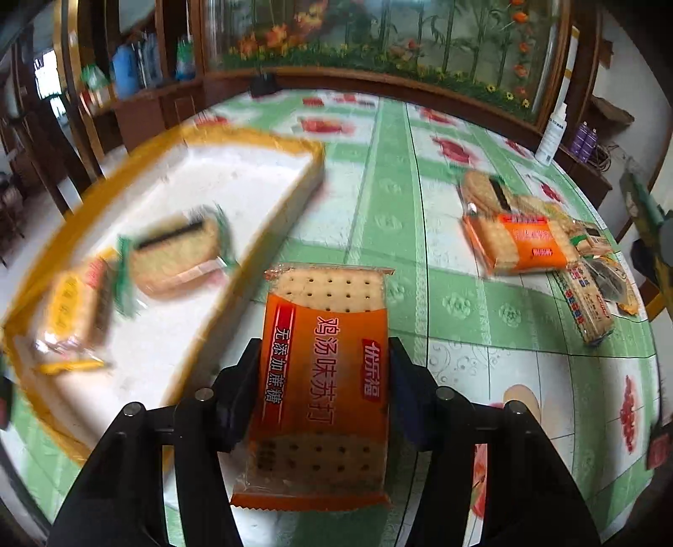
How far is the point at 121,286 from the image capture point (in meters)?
0.146

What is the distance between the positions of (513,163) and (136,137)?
1.738 meters

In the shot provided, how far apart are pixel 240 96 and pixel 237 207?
46.4 cm

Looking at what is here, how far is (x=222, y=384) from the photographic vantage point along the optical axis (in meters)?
0.081

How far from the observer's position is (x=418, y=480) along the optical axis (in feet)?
0.312

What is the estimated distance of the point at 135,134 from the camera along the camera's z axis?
1.053 meters

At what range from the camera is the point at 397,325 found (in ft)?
0.501

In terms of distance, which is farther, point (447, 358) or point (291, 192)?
point (291, 192)

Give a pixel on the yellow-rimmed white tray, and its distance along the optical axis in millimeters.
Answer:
(235, 184), 234 millimeters

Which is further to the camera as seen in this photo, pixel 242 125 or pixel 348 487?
pixel 242 125

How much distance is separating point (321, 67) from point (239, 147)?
42.54 inches

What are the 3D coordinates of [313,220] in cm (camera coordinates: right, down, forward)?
(-0.8, -4.5, 20.7)

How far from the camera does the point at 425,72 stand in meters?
0.860

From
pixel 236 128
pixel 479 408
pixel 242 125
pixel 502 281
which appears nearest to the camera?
pixel 479 408

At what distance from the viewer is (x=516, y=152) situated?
1.325 ft

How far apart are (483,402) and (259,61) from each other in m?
1.437

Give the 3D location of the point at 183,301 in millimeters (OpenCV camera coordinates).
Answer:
(-92, 16, 153)

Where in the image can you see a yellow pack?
[72, 306]

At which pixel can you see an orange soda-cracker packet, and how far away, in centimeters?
(324, 370), 9.7 centimeters

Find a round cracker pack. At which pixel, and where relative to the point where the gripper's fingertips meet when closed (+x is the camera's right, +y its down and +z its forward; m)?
[177,252], offset (-0.100, -0.051, 0.027)

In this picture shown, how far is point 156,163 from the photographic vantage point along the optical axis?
223mm
